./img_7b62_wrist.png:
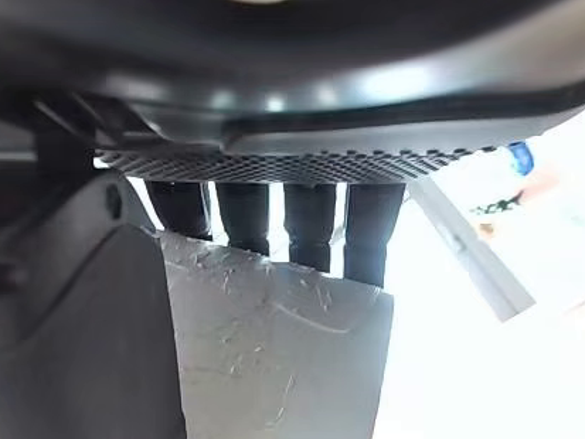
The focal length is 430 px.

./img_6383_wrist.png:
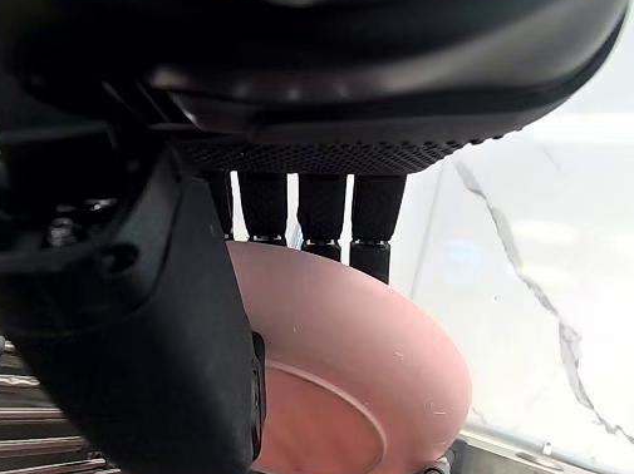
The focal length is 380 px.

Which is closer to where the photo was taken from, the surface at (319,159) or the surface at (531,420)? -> the surface at (319,159)
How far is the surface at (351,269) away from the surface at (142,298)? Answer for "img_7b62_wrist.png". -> 0.084m
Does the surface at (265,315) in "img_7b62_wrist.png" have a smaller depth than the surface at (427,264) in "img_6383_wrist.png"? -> yes
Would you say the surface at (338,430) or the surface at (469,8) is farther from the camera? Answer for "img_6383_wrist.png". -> the surface at (338,430)
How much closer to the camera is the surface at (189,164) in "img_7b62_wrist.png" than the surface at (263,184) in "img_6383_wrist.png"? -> 0.044m
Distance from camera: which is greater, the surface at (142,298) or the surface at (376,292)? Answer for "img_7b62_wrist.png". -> the surface at (376,292)
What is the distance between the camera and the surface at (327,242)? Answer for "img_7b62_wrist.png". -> 0.144m
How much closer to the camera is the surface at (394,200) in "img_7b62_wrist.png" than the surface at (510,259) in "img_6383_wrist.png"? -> 0.323m
